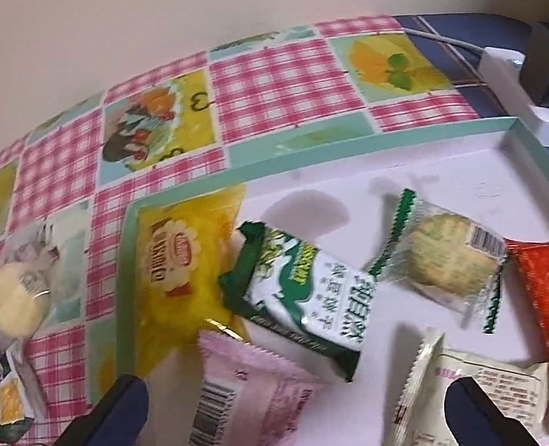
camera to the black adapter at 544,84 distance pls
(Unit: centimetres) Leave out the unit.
20.8

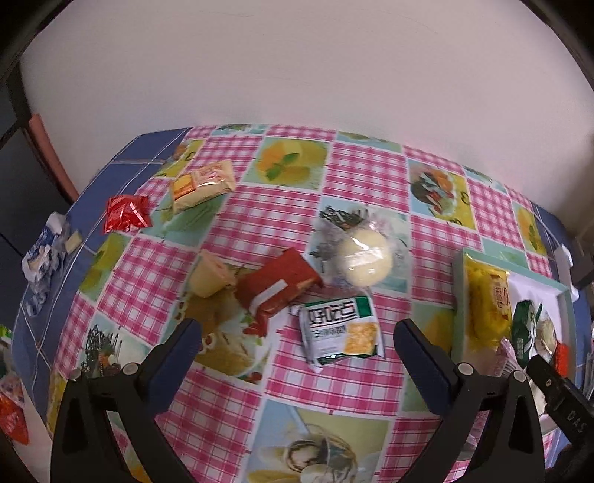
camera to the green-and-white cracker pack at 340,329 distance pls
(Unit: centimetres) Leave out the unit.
18.1

